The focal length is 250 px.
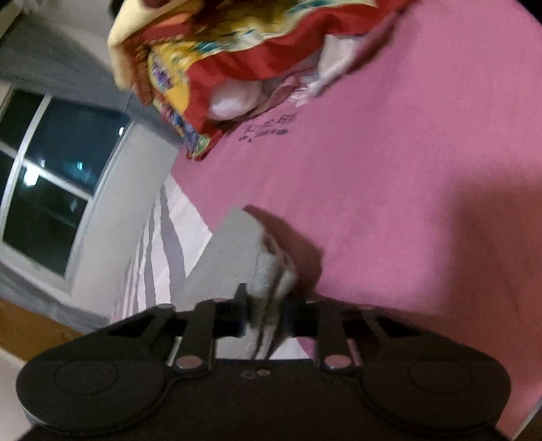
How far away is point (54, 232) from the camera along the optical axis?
5.146ft

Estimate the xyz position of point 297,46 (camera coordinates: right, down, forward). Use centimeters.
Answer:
(3.3, -20.3, 22.2)

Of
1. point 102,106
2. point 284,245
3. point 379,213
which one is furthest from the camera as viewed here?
point 102,106

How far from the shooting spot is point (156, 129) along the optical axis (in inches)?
65.63

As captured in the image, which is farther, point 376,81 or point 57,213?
point 57,213

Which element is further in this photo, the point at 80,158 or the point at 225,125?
the point at 80,158

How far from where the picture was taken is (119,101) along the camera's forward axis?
1.457m

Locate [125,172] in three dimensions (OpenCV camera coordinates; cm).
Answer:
(-111.2, -45.6, 170.8)

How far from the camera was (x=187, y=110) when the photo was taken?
37.7 centimetres

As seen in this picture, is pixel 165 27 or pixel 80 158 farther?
pixel 80 158

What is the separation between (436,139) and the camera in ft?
0.322

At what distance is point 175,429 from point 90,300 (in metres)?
2.390

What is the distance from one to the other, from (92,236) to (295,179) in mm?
2092

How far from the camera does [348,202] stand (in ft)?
0.444

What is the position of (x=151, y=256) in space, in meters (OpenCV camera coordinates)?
(-0.276, 0.062, 0.552)

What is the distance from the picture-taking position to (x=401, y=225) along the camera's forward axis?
10.1cm

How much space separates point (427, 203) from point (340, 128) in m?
0.103

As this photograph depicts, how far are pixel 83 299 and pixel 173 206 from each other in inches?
76.15

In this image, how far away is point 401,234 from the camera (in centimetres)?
9.9

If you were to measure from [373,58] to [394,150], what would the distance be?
12.4 cm

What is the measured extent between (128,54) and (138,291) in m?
0.529

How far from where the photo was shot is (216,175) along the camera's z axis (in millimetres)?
374

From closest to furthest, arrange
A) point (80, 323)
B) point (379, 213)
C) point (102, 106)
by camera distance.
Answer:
point (379, 213), point (102, 106), point (80, 323)
